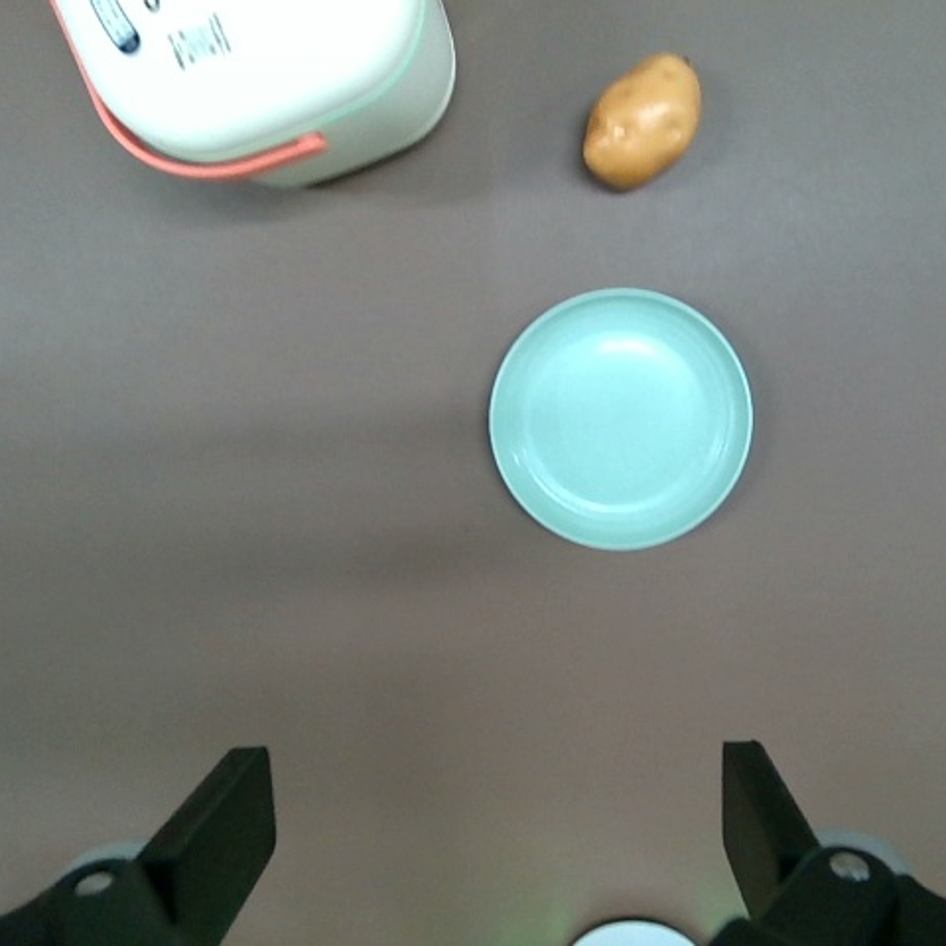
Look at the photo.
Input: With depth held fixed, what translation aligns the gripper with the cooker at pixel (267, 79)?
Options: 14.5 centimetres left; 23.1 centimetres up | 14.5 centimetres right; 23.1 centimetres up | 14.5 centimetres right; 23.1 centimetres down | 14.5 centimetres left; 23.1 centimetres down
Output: 14.5 centimetres left; 23.1 centimetres up
